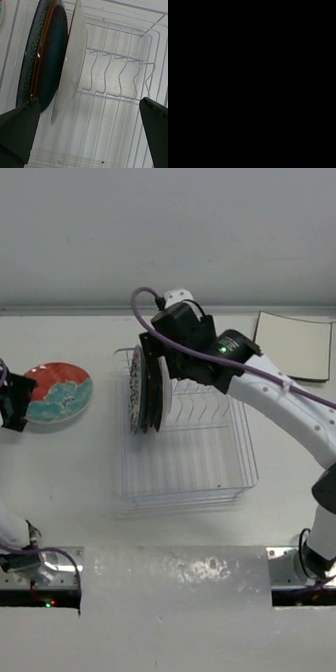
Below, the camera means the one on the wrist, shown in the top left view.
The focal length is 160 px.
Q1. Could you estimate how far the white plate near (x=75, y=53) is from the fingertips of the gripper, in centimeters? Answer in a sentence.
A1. Right now, the white plate near (x=75, y=53) is 7.8 centimeters from the gripper tips.

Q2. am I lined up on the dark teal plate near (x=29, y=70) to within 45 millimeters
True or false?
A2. false

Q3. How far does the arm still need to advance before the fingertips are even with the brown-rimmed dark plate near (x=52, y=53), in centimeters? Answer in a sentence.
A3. Along where the gripper points, the separation between its tips and the brown-rimmed dark plate near (x=52, y=53) is 6.8 centimeters.

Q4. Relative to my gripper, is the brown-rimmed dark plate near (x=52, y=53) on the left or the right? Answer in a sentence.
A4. The brown-rimmed dark plate near (x=52, y=53) lies to the gripper's left.

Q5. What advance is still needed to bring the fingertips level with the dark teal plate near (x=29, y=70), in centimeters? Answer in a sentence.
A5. In the gripper's forward direction, the gap from the tips to the dark teal plate near (x=29, y=70) measures 4.7 centimeters.

